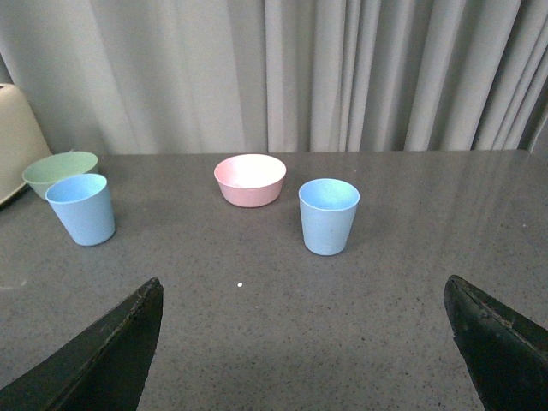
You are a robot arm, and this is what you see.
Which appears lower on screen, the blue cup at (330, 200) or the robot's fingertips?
the robot's fingertips
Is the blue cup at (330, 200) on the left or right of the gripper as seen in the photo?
right
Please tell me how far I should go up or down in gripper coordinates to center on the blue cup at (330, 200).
down: 15.9 cm
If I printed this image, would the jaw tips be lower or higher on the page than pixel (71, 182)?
lower
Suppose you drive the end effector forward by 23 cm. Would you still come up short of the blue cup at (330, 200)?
yes
